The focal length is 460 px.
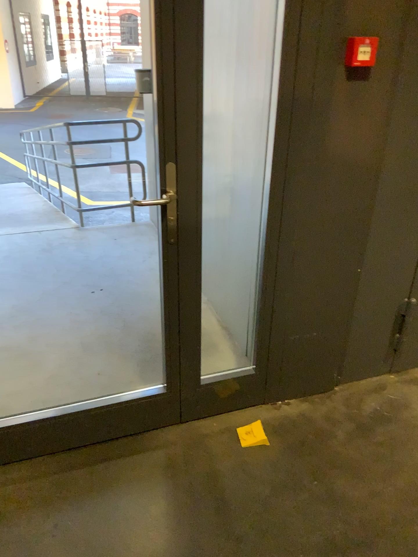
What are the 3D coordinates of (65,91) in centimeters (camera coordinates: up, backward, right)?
(131, -335, -104)

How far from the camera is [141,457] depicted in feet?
6.15

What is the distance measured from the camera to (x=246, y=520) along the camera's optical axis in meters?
1.65

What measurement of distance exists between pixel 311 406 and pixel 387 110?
1318mm

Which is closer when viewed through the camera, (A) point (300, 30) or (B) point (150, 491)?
(A) point (300, 30)

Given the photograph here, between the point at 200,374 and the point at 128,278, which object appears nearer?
the point at 200,374

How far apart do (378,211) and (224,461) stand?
3.95 feet

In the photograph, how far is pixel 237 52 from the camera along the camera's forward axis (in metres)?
2.00

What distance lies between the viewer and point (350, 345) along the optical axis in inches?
88.0

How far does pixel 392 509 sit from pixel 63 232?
3.11 metres

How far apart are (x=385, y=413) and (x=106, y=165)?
2768 millimetres

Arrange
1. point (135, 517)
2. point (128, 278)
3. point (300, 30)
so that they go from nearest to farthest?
point (300, 30) → point (135, 517) → point (128, 278)

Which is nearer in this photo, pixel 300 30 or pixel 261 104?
pixel 300 30

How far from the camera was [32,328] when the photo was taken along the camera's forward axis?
2.69 meters

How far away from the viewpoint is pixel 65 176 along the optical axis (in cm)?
351

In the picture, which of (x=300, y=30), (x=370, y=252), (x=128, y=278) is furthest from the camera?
(x=128, y=278)

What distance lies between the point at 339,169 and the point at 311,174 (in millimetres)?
121

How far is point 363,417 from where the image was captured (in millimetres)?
2102

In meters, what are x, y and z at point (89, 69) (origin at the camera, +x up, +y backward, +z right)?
(1.49, -3.40, -0.87)

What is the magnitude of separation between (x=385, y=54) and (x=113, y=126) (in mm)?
2485

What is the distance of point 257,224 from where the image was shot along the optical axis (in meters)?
2.04

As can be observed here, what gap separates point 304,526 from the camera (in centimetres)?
163

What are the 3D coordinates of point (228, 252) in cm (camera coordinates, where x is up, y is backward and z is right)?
(10, -242, 11)
